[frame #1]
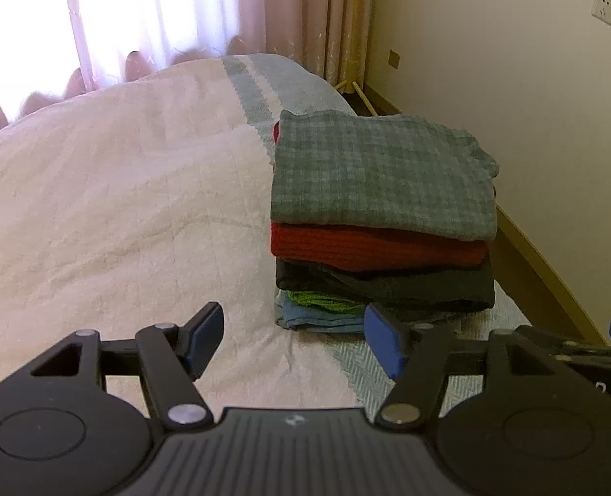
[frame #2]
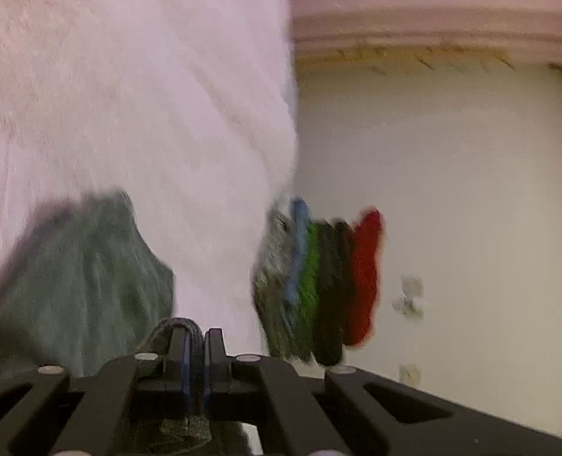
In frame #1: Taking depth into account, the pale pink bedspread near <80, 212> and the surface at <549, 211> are 150.7 cm apart.
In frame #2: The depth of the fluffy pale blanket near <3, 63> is 19.7 cm.
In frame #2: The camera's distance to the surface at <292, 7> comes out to 189.3 cm.
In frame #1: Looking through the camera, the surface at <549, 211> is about 118.0 cm away.
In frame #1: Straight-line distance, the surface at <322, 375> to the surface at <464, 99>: 141.4 cm.
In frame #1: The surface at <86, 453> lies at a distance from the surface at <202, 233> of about 60.1 cm.
